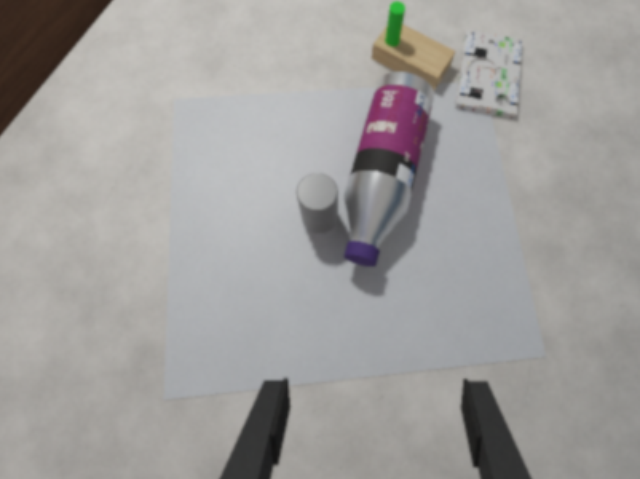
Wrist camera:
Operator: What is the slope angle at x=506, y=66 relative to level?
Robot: Approx. 0 deg.
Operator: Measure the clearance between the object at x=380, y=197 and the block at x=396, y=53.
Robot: Approx. 0.03 m.
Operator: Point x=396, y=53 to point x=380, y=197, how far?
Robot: Approx. 0.18 m.
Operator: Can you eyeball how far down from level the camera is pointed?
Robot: Approx. 73 deg.
